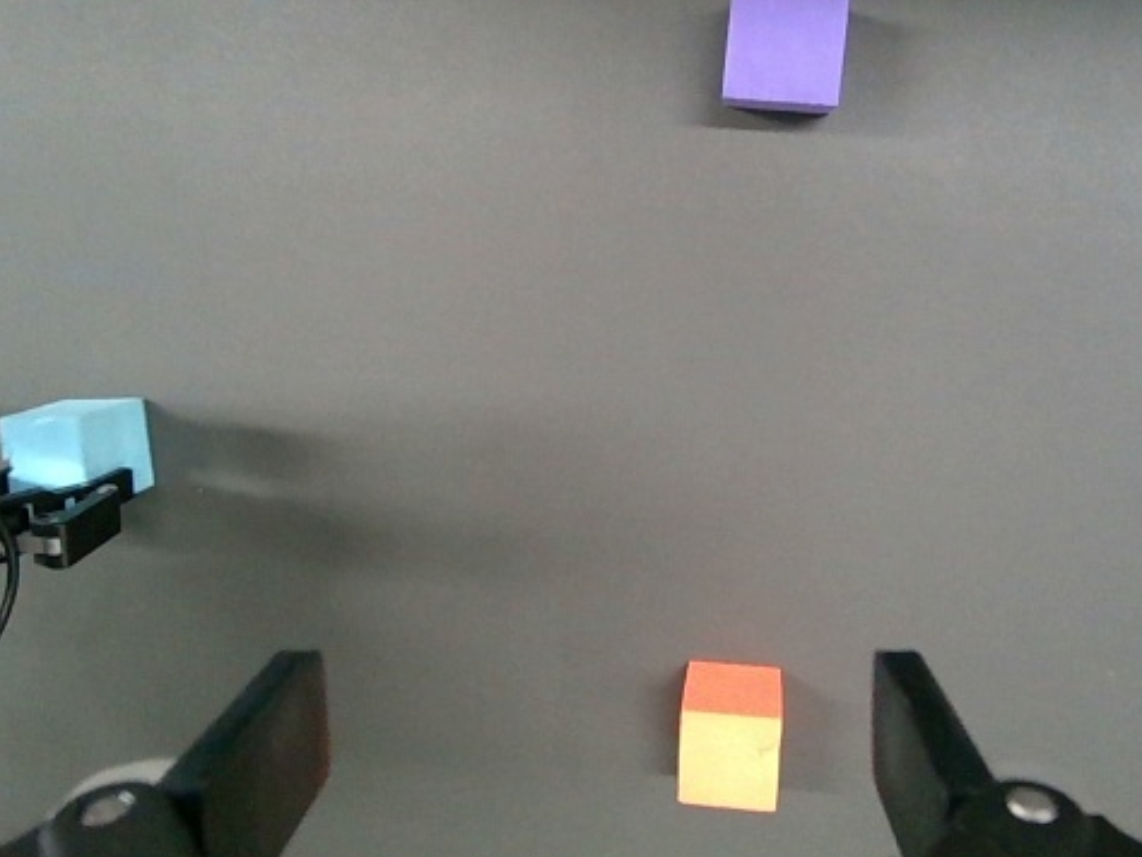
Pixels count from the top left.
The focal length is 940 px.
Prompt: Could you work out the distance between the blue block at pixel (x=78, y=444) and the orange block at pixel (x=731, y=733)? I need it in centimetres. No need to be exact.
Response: 44 cm

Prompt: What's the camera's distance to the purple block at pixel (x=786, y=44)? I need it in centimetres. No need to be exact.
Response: 49 cm

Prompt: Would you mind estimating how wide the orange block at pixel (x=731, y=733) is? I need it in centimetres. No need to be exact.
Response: 6 cm

